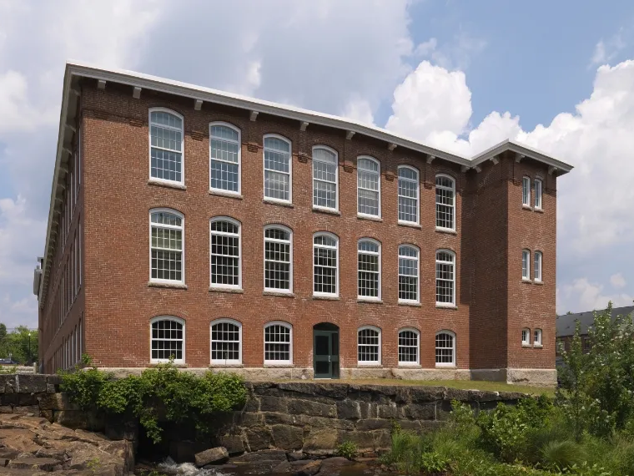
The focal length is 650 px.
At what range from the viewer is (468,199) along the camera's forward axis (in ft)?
97.9

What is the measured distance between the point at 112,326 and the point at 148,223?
11.6 ft

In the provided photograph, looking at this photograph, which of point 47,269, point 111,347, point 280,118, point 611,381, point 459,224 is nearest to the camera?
point 611,381

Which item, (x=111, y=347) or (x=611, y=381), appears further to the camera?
(x=111, y=347)

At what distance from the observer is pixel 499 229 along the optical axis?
1113 inches

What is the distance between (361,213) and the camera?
26.5 m

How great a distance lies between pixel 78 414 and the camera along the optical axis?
1728 centimetres

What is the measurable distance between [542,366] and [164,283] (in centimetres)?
1703

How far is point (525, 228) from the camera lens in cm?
2874

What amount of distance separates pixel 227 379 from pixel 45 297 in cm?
4133

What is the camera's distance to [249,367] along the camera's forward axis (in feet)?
74.5

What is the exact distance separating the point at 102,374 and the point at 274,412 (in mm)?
5011

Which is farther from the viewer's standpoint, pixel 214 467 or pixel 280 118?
pixel 280 118

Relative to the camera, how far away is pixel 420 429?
20025mm

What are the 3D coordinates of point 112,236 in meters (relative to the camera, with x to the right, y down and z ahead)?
(-6.55, -0.04, 20.73)

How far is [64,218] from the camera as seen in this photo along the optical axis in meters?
30.5

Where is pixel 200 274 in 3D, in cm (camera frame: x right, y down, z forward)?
(-397, 124, 2214)

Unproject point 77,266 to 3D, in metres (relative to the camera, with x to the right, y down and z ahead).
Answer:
(-8.80, 1.05, 23.76)

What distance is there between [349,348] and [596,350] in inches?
440

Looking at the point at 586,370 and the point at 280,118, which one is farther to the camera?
the point at 280,118

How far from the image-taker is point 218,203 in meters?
22.8

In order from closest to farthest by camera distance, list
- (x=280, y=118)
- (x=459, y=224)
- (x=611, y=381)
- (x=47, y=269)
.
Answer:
(x=611, y=381)
(x=280, y=118)
(x=459, y=224)
(x=47, y=269)

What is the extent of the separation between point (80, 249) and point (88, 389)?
21.2ft
